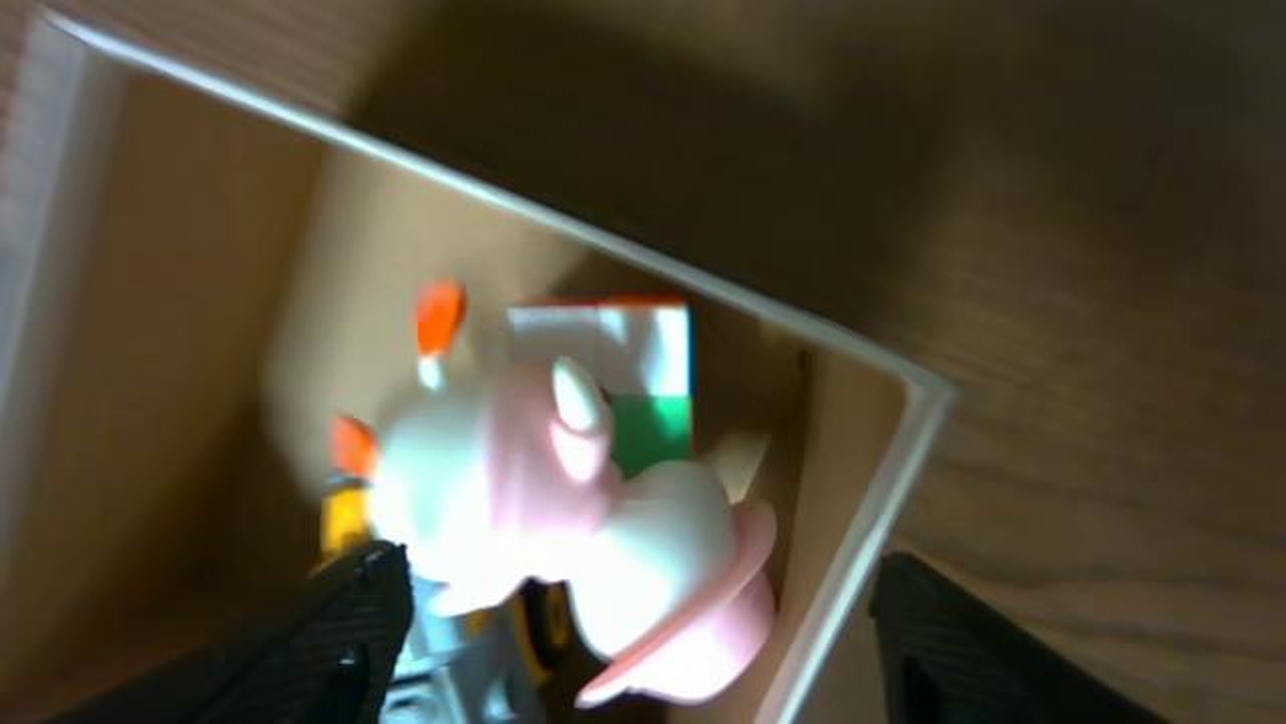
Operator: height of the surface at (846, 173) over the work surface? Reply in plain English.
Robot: It's 0.0 cm up.
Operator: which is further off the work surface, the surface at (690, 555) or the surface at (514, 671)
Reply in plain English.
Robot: The surface at (690, 555) is higher.
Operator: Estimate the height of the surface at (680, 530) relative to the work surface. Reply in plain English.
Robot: It's 7.8 cm up.
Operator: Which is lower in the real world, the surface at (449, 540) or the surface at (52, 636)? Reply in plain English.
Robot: It's the surface at (52, 636).
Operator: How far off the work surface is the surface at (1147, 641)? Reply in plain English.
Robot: Its height is 0.0 cm.
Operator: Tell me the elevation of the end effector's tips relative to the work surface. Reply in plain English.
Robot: The drop is 13.9 cm.
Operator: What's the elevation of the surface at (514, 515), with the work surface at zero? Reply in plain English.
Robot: It's 9.1 cm up.
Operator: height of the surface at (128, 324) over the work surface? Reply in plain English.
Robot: Its height is 7.5 cm.
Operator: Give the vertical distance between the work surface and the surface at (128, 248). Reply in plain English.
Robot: It's 8.1 cm up.
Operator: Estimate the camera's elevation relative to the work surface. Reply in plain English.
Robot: It's 22.6 cm up.
